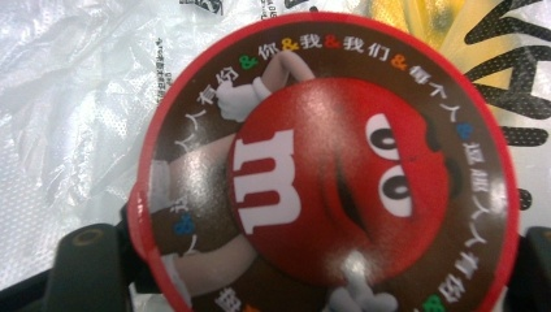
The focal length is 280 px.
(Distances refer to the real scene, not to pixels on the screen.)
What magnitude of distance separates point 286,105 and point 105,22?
0.425 ft

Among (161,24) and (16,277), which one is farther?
(161,24)

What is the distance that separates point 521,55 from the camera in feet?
0.276

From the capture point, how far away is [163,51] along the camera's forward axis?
0.423 feet

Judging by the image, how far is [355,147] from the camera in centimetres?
4.3

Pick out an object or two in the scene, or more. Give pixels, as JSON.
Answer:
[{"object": "clear plastic bag", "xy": [70, 98]}]

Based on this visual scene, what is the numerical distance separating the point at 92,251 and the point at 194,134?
28mm

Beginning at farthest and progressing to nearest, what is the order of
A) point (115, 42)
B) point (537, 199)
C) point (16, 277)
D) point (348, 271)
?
point (115, 42)
point (16, 277)
point (537, 199)
point (348, 271)

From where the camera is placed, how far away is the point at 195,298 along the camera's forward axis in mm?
39

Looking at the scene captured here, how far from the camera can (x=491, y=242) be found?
41 millimetres

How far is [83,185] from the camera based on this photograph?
0.113 meters

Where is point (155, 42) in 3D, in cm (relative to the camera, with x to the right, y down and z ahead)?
(-5.5, -5.3, 13.0)

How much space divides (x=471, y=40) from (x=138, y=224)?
116 millimetres

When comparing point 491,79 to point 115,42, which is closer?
point 491,79

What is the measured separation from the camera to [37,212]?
4.30 inches

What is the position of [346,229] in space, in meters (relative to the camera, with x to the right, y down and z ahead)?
(0.010, 0.010, 0.040)

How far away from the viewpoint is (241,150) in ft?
0.138

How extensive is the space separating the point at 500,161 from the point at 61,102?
153mm
